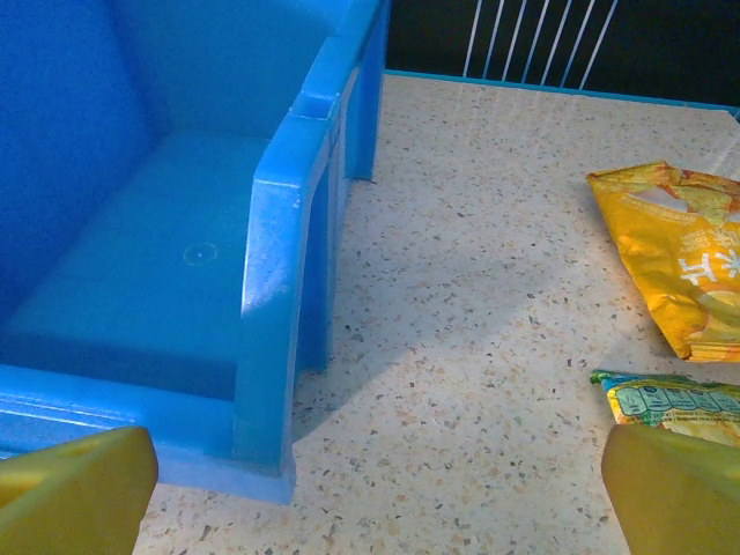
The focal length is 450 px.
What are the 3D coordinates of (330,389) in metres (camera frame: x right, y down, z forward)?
(-0.017, 0.043, 0.184)

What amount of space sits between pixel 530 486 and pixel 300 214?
133 millimetres

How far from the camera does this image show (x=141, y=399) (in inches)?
4.69

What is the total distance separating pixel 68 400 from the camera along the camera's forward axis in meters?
0.119

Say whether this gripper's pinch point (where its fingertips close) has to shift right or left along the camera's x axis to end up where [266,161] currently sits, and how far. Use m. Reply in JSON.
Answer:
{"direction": "left", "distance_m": 0.023}

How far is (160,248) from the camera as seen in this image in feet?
0.734

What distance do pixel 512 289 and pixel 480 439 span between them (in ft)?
0.276

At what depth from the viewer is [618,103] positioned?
383 mm

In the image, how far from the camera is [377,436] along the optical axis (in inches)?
6.74

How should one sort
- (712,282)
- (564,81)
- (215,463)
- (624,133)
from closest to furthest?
(215,463), (712,282), (624,133), (564,81)

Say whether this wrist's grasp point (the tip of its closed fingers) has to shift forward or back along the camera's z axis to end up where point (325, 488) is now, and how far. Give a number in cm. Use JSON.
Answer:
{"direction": "forward", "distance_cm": 6.4}

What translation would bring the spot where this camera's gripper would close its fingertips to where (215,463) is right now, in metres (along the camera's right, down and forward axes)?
(-0.041, 0.011, 0.020)

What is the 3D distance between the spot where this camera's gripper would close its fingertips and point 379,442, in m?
0.081

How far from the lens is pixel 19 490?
0.070 metres

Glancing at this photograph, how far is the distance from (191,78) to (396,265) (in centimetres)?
17.0

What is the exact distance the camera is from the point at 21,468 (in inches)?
2.84

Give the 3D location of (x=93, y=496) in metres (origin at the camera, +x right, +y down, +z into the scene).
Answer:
(-0.046, 0.036, 0.074)

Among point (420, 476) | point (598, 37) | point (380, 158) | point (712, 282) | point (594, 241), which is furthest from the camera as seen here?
point (598, 37)

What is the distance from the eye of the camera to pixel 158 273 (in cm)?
21.3

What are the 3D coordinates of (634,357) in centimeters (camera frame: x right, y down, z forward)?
(11.9, 3.4, 20.4)

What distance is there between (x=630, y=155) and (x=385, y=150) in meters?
0.180

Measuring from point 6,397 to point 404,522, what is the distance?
12.3 centimetres

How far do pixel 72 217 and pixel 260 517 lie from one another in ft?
0.552

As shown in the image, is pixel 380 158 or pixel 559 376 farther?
pixel 380 158

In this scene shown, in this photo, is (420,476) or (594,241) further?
(594,241)

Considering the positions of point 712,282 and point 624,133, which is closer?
point 712,282

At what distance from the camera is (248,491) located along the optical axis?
0.125 metres
